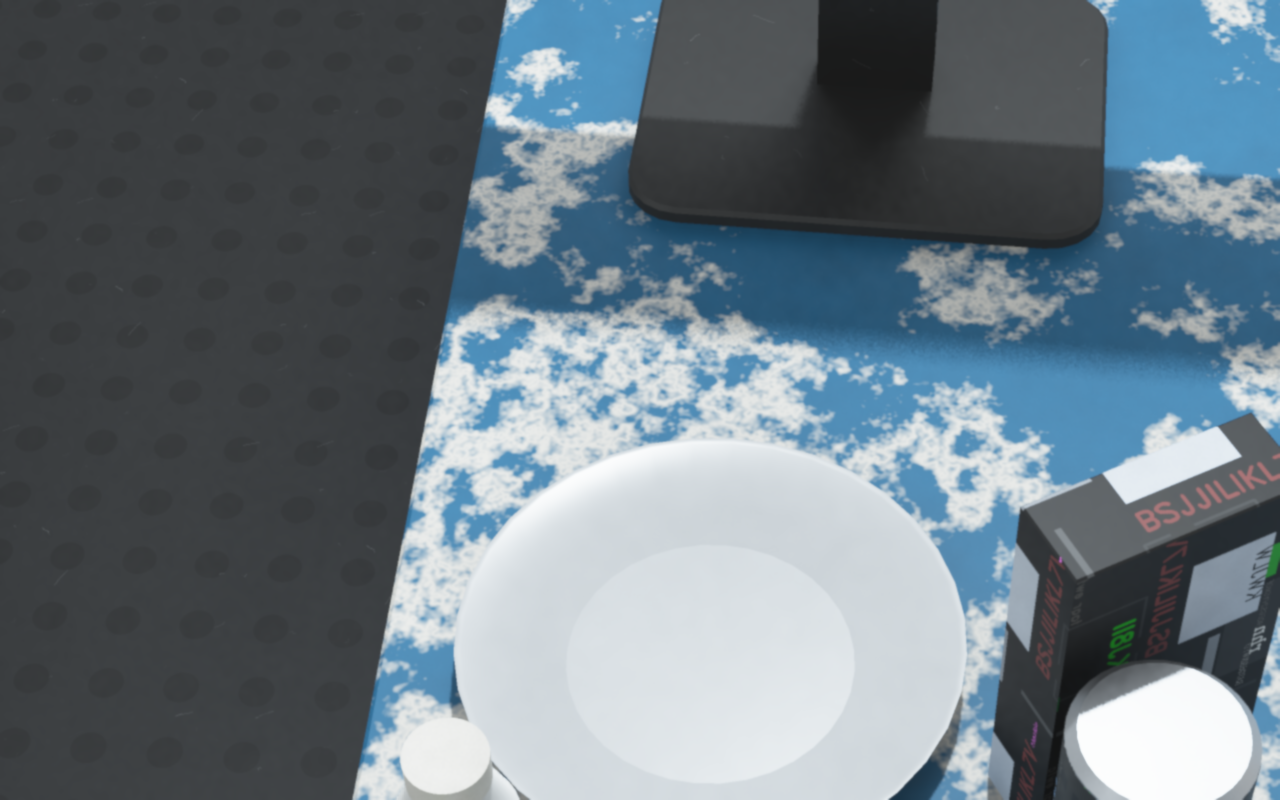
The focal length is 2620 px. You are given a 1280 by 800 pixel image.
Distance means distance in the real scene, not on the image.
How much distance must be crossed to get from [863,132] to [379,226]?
931 mm

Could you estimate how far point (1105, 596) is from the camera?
2.882ft

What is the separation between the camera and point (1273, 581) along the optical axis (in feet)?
3.032

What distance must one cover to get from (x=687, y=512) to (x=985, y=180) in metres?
0.236

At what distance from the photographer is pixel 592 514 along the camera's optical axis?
1.086 meters

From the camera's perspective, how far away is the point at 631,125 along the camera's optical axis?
49.46 inches

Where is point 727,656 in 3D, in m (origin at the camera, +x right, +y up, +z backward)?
(0.035, -0.103, -1.050)

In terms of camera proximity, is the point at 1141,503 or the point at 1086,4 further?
the point at 1086,4

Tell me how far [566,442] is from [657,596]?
0.310 feet

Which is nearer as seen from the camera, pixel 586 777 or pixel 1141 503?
pixel 1141 503

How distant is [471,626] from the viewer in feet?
3.428

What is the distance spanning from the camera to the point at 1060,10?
128.3cm

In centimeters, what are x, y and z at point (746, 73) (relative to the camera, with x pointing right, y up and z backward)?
(5.1, 15.7, -126.2)

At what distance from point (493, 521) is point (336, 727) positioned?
0.732 meters

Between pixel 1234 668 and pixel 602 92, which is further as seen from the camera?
pixel 602 92

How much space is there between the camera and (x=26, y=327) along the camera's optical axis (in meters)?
2.052

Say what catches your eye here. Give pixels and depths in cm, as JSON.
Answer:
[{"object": "plate", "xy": [710, 632], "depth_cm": 105.8}]

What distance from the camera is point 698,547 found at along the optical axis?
42.75 inches
